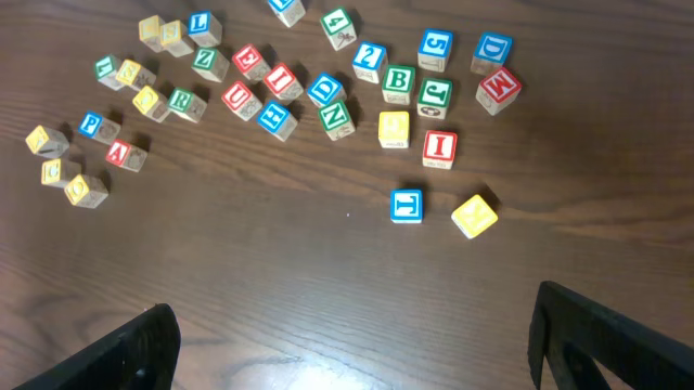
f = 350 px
Operator: In which direction and by how much should the end effector translate sideways to align with the yellow block at (475, 217)? Use cm.
Robot: Right: 12.2 centimeters
Operator: how far is the yellow block at (475, 217) in front of gripper along the direction its pointing
Use cm.
Robot: 21.8 centimeters
